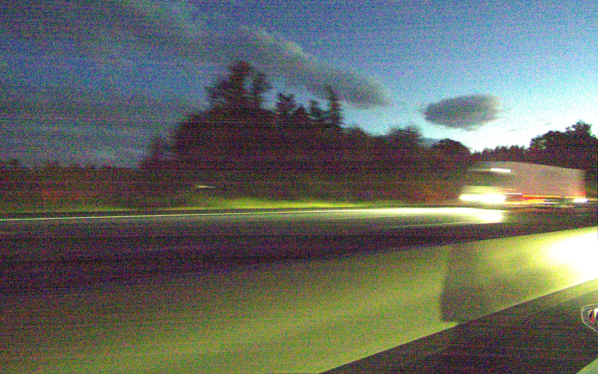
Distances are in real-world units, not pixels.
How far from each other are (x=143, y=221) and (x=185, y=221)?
1680 millimetres

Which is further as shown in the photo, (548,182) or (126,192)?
(548,182)

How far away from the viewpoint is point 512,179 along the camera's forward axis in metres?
26.9

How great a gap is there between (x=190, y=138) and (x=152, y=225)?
35903 millimetres

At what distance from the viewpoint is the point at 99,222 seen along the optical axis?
466 inches

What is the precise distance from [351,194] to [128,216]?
70.7 ft

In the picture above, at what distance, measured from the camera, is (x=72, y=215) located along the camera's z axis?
1402cm

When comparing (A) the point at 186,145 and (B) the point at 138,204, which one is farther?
(A) the point at 186,145

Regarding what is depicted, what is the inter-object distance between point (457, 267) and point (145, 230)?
980 centimetres

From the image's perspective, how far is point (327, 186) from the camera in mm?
32118

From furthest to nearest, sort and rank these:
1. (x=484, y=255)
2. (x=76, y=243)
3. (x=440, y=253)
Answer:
(x=76, y=243) > (x=484, y=255) > (x=440, y=253)

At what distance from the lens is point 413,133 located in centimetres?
6721

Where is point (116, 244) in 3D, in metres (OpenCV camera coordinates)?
(-4.77, 1.38, 7.93)

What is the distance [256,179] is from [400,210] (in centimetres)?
1423

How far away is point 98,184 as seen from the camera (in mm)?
22523

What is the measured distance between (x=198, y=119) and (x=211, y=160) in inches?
540

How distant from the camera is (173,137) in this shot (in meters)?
45.3

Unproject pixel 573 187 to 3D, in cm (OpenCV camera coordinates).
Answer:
(2950, -23, 3320)

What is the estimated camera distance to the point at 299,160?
40.0 metres

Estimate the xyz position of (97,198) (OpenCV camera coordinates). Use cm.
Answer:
(-1380, 62, 2080)

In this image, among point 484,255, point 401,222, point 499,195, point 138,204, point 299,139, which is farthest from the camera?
point 299,139

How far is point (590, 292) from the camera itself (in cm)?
465

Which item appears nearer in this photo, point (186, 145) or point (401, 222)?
point (401, 222)
